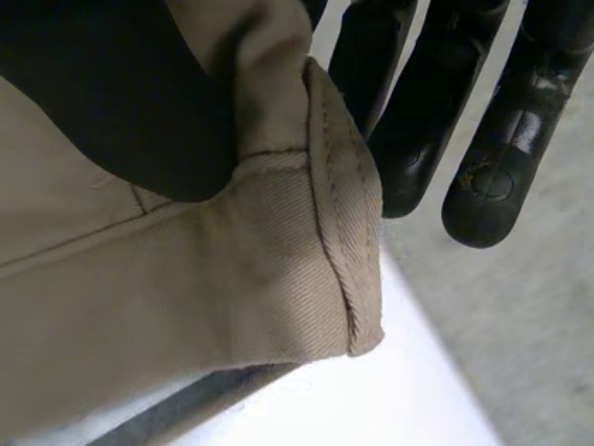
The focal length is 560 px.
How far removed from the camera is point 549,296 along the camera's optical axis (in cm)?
57.4

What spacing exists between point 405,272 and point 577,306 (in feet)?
0.603

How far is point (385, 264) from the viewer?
2.107ft

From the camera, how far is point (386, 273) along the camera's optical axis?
2.071ft

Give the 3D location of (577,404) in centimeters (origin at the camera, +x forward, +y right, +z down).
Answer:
(57.0, 29.3, 18.9)

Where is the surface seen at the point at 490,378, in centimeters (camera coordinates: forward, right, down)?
(61.1, 21.4, 17.3)

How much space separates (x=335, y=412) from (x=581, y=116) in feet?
1.218

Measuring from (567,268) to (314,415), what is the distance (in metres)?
0.304

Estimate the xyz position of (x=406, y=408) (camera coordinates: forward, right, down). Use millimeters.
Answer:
(537, 107, 180)

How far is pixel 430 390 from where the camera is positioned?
576 mm

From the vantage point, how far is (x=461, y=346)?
2.041 feet

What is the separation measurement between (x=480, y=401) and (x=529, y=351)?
8.2 centimetres

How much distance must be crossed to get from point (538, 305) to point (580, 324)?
4.5 cm

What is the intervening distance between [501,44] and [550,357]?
13.02 inches

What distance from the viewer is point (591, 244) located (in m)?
0.550

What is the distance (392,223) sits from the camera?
648 mm

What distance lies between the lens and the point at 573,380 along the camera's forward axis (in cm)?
57.0

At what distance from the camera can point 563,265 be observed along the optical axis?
56.5 cm
